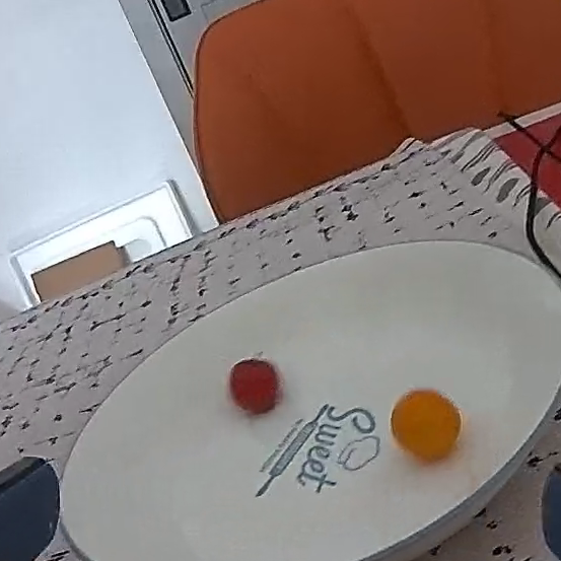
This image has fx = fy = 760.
To line the small orange at pixel (424,418) up vertically with the small red fruit at pixel (255,381) in the picture, must the small orange at pixel (424,418) slide to the left?
yes

A point one quarter of the way from the small red fruit at pixel (255,381) toward the small orange at pixel (424,418) lies on which side of the small red fruit at pixel (255,381), right or left?
right

